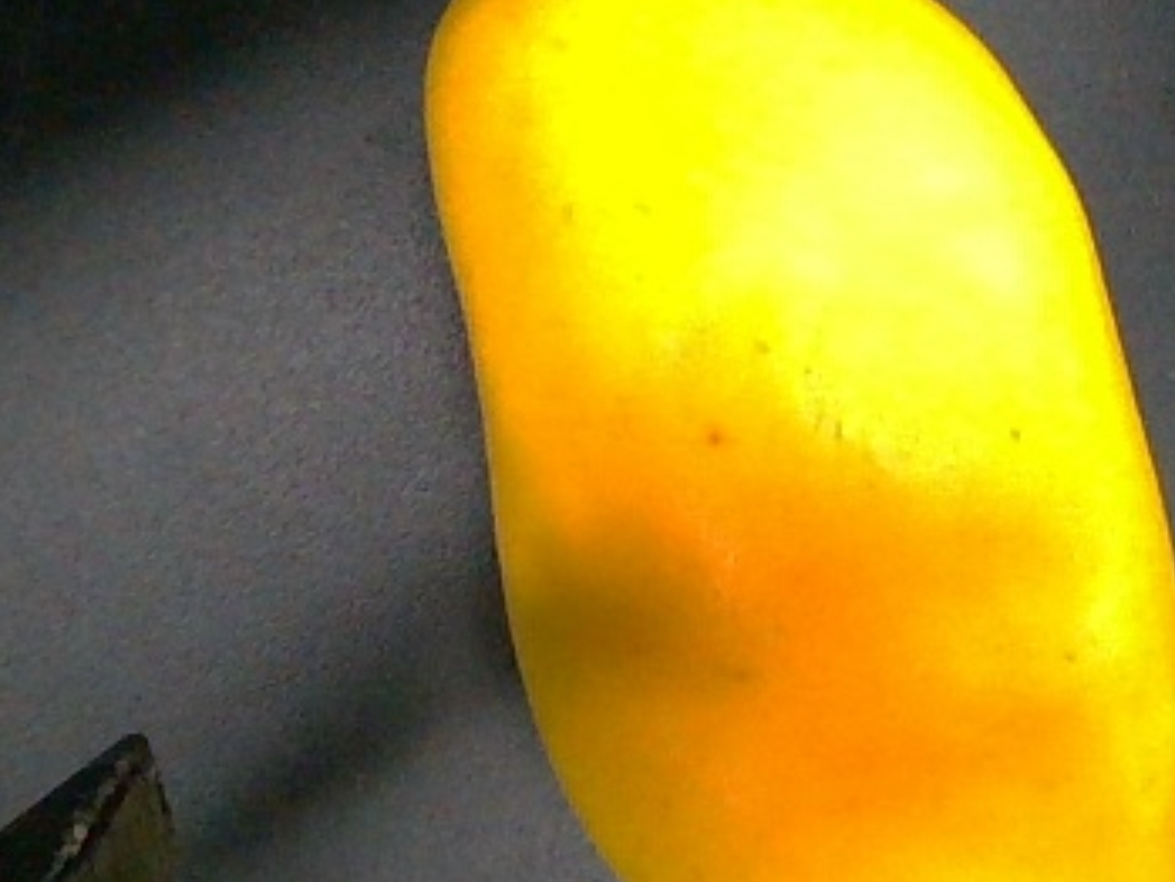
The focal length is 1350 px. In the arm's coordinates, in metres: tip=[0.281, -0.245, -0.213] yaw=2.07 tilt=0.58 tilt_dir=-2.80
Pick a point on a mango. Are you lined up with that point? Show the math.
Mango: pixel (843, 604)
Going straight down, the gripper lands at: (668, 755)
Offset right in the picture ≈ 0.012 m
Offset up in the picture ≈ 0.013 m
Picture right, in the arm's axes = (cos(yaw), sin(yaw)) = (cos(2.07), sin(2.07)) = (-0.479, 0.878)
Picture up, in the arm's axes = (-sin(yaw), cos(yaw)) = (-0.878, -0.479)
Move = offset right * picture right + offset up * picture up = 0.012 * (-0.479, 0.878) + 0.013 * (-0.878, -0.479) = (-0.017, 0.004) m
Goal = tip + move = (0.281, -0.245) + (-0.017, 0.004) = (0.264, -0.241) m
Length of the move = sqrt((-0.017)^2 + 0.004^2) = 0.017 m
Lined up (within 0.02 m)? 0.017 < 0.02, so yes
